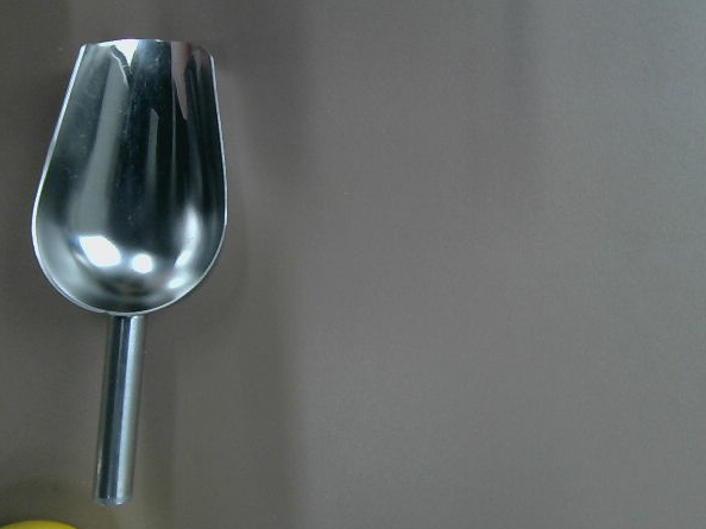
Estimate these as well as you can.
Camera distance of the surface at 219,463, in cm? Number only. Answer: 33.3
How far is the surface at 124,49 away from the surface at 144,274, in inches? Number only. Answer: 4.7
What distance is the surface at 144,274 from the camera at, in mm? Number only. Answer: 284
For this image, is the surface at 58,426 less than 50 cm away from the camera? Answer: Yes.
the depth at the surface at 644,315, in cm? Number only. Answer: 31.6
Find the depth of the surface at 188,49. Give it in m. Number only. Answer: 0.296
